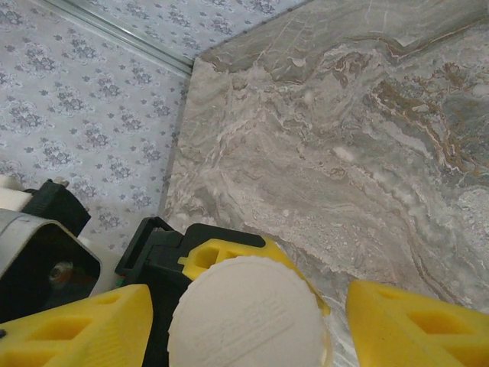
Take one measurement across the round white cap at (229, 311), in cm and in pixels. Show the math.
Actual span: about 3.9 cm
Edge pixels: (174, 311), (320, 311)
Apparent span = 320 - 174 = 146 px
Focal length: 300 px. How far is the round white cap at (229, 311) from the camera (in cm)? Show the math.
Depth = focal length * actual span / apparent span = 300 * 3.9 / 146 = 8.0 cm
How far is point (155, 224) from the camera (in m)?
0.17
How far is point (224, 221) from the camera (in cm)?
52.4
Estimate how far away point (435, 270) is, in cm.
28.0
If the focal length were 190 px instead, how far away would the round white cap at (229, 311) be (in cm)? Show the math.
Depth = focal length * actual span / apparent span = 190 * 3.9 / 146 = 5.1 cm
